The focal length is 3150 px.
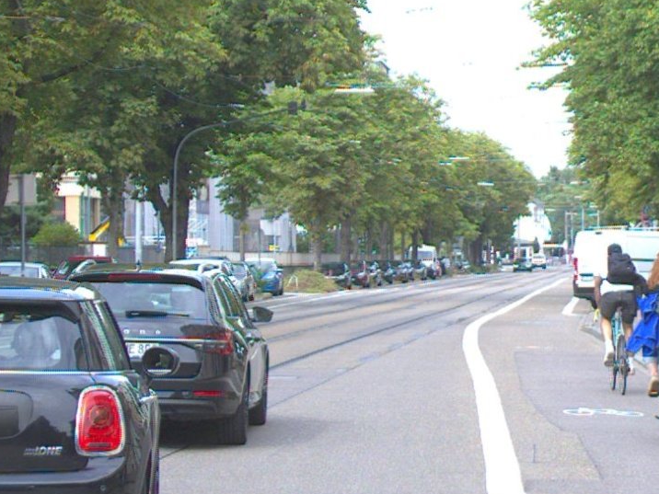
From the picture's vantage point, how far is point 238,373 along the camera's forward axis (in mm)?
24222

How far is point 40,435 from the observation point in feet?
43.5

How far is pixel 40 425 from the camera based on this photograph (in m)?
13.3

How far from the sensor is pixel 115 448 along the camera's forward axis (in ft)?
44.9

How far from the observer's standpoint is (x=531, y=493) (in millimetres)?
20925

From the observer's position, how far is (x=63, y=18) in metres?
68.3

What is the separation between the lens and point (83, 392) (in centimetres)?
1360

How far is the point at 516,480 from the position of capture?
73.3 feet

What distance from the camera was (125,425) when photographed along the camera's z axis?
1377cm
